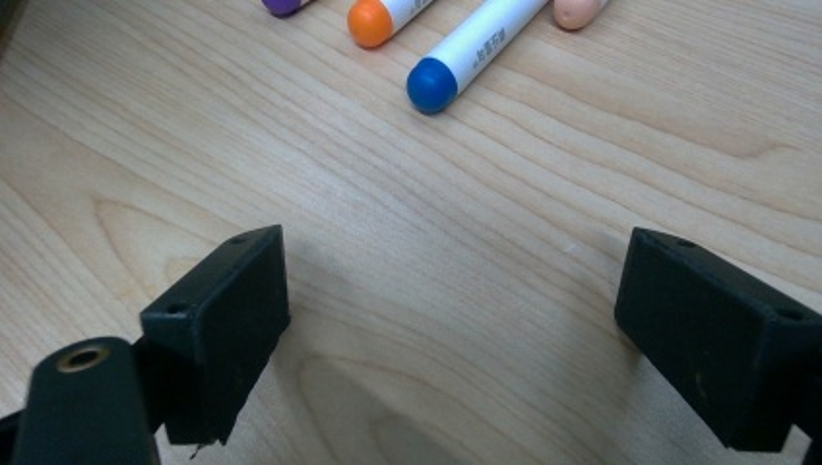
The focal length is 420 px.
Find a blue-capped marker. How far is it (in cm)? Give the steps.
Pixel: (442, 72)
Endpoints: (457, 30), (489, 61)
Apparent size = sqrt((489 - 457)^2 + (61 - 30)^2) = 45 px
True size: about 1.4 cm
Distance from the camera = focal length * true size / apparent size = 420 * 1.4 / 45 = 13.1 cm
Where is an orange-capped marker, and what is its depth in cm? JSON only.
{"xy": [386, 22], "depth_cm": 13.7}
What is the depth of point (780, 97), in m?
0.134
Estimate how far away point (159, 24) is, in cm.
15.3
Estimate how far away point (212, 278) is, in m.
0.068
